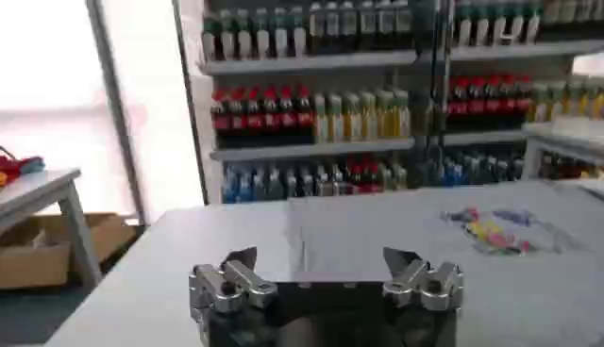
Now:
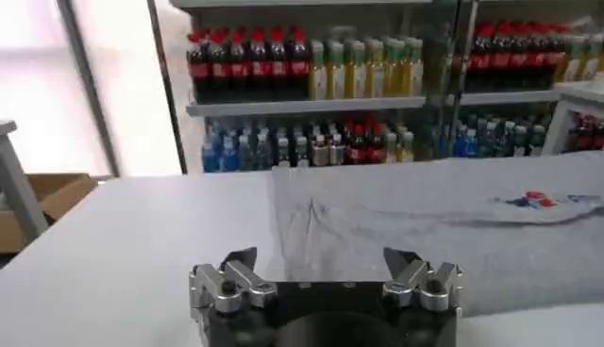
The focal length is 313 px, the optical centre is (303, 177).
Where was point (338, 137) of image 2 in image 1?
[340, 175]
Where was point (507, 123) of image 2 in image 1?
[490, 159]
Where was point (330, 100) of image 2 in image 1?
[332, 144]
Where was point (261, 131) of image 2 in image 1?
[273, 172]
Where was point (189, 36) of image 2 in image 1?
[212, 95]
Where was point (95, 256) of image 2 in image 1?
[173, 254]
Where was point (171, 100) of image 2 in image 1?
[198, 148]
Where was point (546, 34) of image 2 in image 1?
[514, 84]
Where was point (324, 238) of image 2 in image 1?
[319, 241]
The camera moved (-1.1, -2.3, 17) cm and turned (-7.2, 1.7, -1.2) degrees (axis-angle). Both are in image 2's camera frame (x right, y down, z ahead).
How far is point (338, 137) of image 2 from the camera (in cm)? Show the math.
Same point in image 1: (340, 175)
Lens distortion: small
Corrected for the turn = (340, 175) rotated by (7.2, -1.7, 1.2) degrees = (331, 136)
Parallax in x = 331 - 338 = -7 px, too small to triangulate
Depth by eye ~ 123.1 cm
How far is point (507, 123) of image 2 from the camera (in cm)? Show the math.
Same point in image 1: (490, 159)
Lens distortion: small
Corrected for the turn = (490, 159) rotated by (7.2, -1.7, 1.2) degrees = (481, 124)
Parallax in x = 481 - 507 = -26 px
Pixels from centre = 481 - 303 = 178 px
Depth = (focal length * move right - pixels from centre * move ahead) / parallax = (313 * (-1.1) - 178 * 17) / (-26) = (-344.3 - 3026) / (-26) = -3370.3 / (-26) = 129.6 cm
